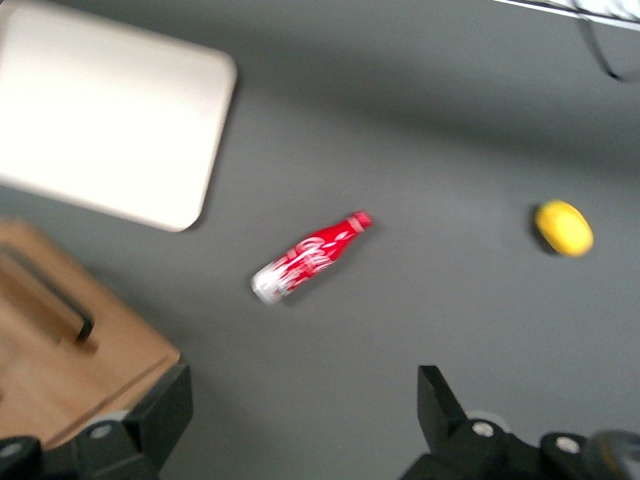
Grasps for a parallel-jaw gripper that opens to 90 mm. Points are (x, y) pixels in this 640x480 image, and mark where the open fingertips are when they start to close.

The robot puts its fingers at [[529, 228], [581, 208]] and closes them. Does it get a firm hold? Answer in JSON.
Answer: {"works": true}

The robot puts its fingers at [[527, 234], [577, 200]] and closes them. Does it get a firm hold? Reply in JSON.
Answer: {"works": true}

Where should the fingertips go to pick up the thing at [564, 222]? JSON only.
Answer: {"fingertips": [[532, 238], [585, 216]]}

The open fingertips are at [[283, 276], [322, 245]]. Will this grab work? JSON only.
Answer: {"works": false, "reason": "too_narrow"}

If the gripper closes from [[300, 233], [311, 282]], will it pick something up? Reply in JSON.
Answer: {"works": true}

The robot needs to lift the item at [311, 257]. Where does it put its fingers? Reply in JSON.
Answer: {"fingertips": [[299, 234], [327, 273]]}

